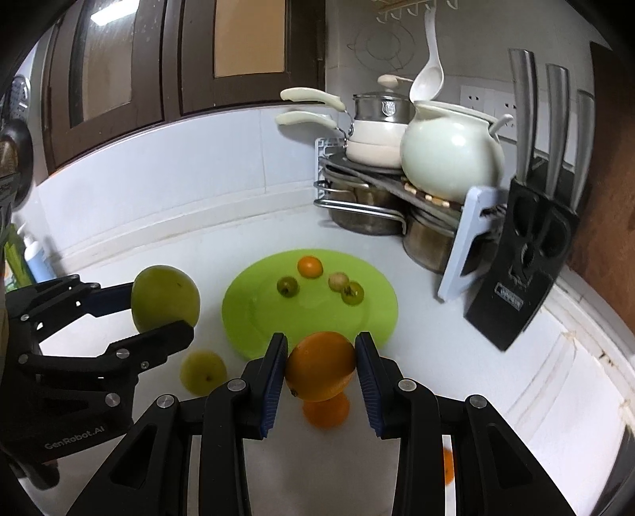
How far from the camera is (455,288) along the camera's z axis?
30.0cm

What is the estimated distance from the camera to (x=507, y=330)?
23.2cm

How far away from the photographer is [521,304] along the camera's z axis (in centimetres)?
21.2

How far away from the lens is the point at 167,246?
44.6 centimetres

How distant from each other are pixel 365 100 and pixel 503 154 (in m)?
0.264

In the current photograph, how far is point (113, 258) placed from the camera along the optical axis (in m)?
0.416

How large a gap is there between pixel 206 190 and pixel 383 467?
56.4cm

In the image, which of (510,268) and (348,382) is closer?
(348,382)

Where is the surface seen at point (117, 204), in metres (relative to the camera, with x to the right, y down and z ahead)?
(-0.450, -0.152, 0.386)

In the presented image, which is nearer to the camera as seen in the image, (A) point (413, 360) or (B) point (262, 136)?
(A) point (413, 360)

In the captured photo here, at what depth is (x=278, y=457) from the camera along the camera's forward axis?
16.6cm

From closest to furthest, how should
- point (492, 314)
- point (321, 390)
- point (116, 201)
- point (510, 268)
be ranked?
point (321, 390) → point (510, 268) → point (492, 314) → point (116, 201)

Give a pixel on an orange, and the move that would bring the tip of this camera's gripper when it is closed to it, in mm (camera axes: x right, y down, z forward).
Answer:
(320, 366), offset (-1, 5, -27)

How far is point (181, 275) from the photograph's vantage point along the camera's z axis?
132 millimetres

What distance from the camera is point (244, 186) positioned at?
0.513m

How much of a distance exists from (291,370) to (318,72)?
657mm

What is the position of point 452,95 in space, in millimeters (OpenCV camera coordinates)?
(268, -363, 350)
